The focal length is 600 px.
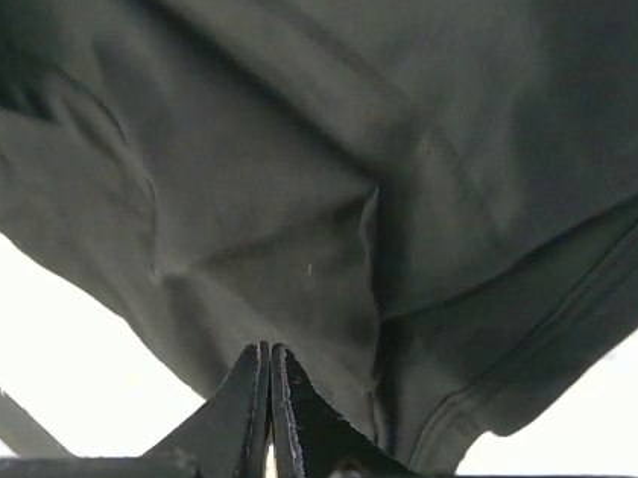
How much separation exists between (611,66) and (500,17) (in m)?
0.02

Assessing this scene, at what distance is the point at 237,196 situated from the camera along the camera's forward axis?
0.15 m

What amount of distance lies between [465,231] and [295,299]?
2.23 inches

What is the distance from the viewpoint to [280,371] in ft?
0.41

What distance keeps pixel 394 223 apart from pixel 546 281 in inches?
1.42

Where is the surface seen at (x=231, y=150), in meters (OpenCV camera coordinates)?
(-0.021, -0.021, 0.145)

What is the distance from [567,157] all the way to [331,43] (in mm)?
55

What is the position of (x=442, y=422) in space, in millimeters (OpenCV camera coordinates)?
(37, 55, 177)

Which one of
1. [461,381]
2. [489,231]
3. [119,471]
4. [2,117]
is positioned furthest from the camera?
[2,117]

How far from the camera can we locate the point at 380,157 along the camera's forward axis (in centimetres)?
13.9

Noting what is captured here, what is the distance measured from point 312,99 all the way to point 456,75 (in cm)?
3.5

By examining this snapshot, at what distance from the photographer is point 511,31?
113mm

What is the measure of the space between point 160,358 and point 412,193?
14.5cm

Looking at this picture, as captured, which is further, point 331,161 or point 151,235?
point 151,235

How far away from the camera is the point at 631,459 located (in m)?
0.15

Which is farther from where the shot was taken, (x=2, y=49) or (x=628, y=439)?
(x=2, y=49)

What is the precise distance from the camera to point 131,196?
0.651 feet

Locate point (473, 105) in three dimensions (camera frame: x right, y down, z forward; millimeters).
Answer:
(30, -26, 122)

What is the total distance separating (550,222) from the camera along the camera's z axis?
12.0 centimetres

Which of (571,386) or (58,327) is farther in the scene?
(58,327)

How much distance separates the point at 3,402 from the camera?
0.47 meters

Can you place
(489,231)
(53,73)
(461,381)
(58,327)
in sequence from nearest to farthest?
(489,231) < (461,381) < (53,73) < (58,327)

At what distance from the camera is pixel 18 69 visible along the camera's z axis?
19.1cm
